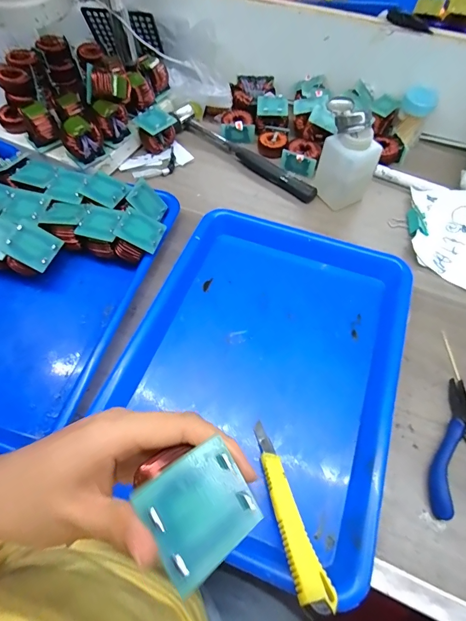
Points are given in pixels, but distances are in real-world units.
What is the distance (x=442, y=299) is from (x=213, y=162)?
0.359 m

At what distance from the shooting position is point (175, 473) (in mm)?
151

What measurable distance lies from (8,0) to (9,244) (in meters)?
0.261

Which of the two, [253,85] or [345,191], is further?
[253,85]

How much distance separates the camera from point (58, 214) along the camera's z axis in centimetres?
40.6

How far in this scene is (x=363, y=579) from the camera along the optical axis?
9.82 inches

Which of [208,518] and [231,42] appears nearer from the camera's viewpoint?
[208,518]

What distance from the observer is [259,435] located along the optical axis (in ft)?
1.052

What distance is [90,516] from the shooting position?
5.85 inches

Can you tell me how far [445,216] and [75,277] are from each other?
0.479 m

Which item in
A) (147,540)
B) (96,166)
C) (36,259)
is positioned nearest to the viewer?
(147,540)

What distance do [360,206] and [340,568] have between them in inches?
16.27

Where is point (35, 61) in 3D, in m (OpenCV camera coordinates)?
(-0.284, -0.358, 0.505)

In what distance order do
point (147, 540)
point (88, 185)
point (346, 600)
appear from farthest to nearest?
point (88, 185)
point (346, 600)
point (147, 540)

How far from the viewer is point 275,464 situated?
0.297 meters

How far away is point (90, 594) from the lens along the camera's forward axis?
0.281m

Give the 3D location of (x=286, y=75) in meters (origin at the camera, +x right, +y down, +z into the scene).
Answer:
(0.087, -0.383, 0.572)

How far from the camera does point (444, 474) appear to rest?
30.5 cm

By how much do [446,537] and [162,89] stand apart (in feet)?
2.142

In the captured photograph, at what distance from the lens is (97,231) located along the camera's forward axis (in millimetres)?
393

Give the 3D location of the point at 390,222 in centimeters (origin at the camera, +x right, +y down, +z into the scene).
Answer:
(21.2, -11.8, 47.1)

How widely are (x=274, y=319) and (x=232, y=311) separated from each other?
4.8cm
